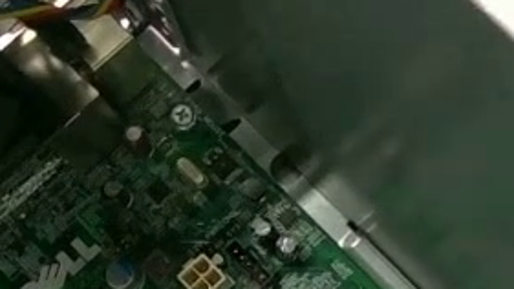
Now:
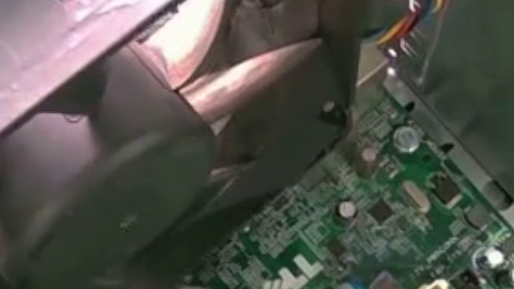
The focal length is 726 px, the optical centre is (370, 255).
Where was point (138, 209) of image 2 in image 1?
out of view
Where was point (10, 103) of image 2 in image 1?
out of view
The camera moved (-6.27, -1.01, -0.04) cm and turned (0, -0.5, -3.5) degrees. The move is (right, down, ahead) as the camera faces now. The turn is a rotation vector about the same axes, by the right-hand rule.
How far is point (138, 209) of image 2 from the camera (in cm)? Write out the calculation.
Same point in image 1: out of view, so can't triangulate
Estimated depth ≈ 11.2 cm
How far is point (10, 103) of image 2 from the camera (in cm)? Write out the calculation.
Same point in image 1: out of view, so can't triangulate
Estimated depth ≈ 6.6 cm
